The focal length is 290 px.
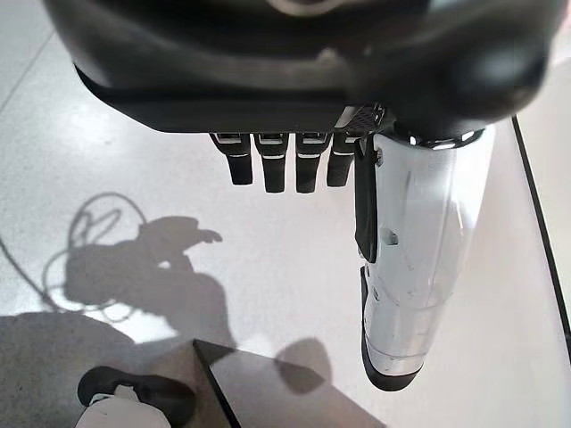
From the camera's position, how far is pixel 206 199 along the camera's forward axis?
547mm

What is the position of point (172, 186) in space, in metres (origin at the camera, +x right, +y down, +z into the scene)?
(-0.215, -0.043, 0.525)

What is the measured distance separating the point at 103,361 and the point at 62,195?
25.8 centimetres

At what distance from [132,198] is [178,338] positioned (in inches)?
9.68

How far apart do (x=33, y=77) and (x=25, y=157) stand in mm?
140

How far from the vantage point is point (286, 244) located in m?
0.60

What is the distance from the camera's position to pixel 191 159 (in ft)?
1.81

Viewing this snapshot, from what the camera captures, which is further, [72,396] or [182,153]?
[182,153]

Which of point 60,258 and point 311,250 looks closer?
point 60,258

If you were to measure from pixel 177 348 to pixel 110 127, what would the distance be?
389mm

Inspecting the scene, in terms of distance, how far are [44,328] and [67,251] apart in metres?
0.11

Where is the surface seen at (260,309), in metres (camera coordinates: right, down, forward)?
(-0.058, 0.188, 0.547)

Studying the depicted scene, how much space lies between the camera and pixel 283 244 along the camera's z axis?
59.5 centimetres

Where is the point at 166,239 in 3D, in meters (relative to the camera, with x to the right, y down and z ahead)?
(-0.216, 0.050, 0.500)

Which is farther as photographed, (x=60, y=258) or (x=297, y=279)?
(x=297, y=279)

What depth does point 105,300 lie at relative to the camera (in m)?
0.44

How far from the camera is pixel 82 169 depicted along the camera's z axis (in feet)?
1.53

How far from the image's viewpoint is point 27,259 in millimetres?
411

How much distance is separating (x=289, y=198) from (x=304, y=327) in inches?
10.45

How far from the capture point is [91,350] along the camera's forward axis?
42.0 cm

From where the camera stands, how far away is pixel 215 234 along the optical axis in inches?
21.22
